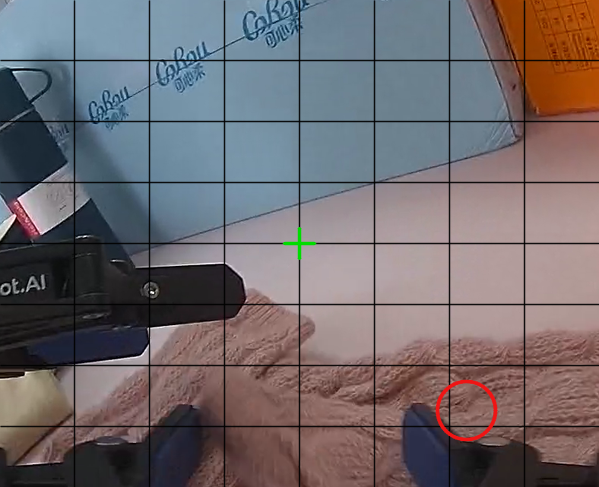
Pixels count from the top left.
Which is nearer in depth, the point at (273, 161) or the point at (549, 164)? The point at (549, 164)
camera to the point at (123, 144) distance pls 478 millimetres
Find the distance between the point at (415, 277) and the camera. 298 millimetres
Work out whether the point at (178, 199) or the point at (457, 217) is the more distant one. The point at (178, 199)
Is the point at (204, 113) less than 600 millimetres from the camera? Yep
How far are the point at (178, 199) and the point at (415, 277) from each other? 265 millimetres
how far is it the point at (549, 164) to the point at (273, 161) 209 millimetres
